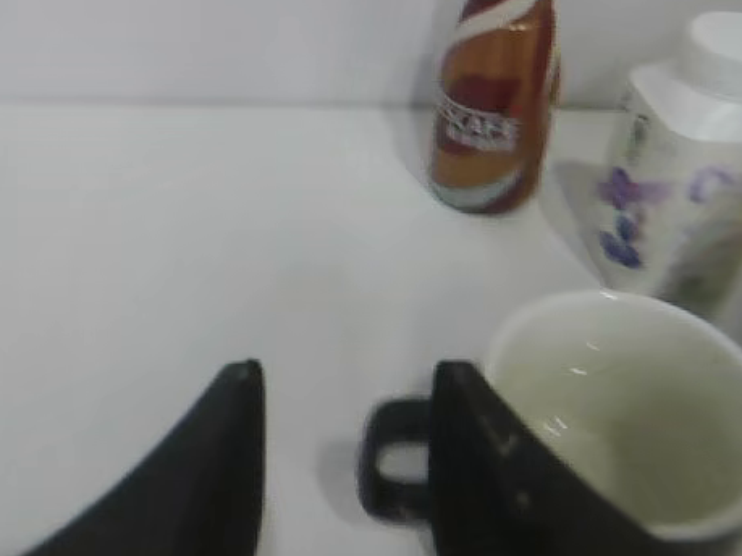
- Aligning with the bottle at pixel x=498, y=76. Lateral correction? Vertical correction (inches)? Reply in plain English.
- Shift it 2.8 in to the right and 0.0 in up.
